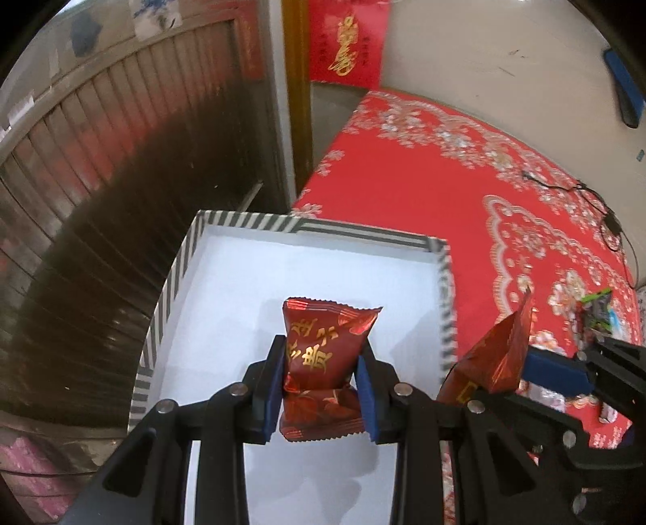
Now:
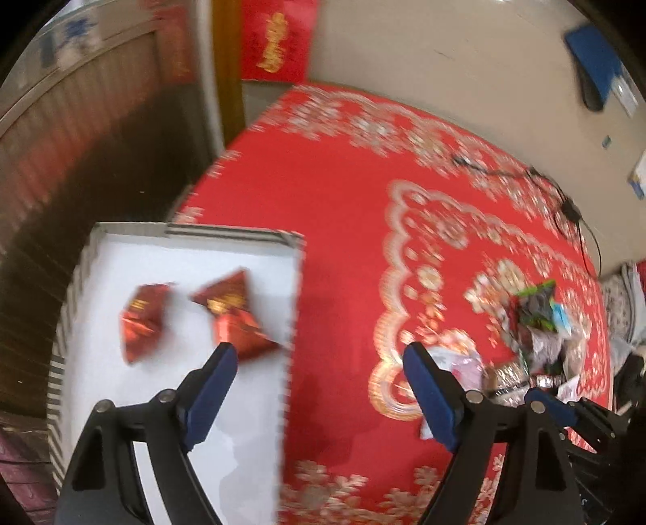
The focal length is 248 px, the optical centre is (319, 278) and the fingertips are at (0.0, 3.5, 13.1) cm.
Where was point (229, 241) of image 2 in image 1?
[364, 242]
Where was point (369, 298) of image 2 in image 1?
[487, 302]
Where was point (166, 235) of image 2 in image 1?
[295, 230]
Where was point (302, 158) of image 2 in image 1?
[404, 165]
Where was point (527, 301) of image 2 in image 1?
[591, 306]
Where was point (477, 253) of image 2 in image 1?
[552, 262]
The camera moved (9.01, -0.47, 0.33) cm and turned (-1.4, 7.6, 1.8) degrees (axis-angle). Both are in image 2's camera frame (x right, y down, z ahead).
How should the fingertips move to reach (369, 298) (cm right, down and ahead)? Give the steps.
Match in image 1: (487, 302)
Lens distortion: too large to triangulate
Depth by eye: about 21.8 cm
Right of the camera = (x - centre x) * depth / focal length = (369 - 319) * 21.8 / 248 = 4.4 cm
Down from the camera = (y - centre y) * depth / focal length = (298 - 278) * 21.8 / 248 = 1.8 cm
From the fingertips = (right, down, depth) - fingertips = (4.4, 1.8, 21.8) - (0.0, 3.5, 13.1) = (4.4, -1.7, 8.7) cm
Is that point where the fingertips would close? no
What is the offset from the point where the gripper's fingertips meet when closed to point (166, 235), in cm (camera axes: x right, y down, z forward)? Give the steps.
Match in image 1: (295, 230)
Lens distortion: too large to triangulate
Depth by eye: about 19.3 cm
Right of the camera: about -13.9 cm
Down from the camera: about -3.9 cm
From the fingertips = (right, down, depth) - fingertips = (-13.9, -3.9, 19.3) - (0.0, 3.5, 13.1) = (-13.9, -7.4, 6.2) cm
Is that point where the fingertips would close? no
